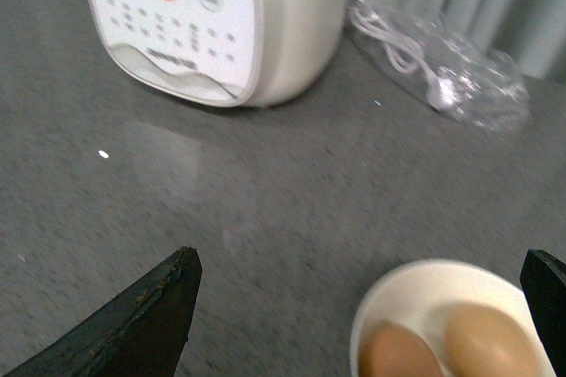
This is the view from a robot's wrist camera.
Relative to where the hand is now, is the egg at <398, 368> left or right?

right

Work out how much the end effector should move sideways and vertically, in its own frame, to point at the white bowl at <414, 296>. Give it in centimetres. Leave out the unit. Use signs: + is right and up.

[4.5, -10.3]

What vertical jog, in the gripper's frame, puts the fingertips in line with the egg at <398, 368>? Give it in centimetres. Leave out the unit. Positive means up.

-10.3

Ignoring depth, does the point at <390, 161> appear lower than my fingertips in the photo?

no

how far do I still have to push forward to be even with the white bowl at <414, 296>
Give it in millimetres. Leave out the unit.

83

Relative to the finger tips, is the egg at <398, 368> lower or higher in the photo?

lower

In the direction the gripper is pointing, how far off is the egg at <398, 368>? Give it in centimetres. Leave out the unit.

3.8

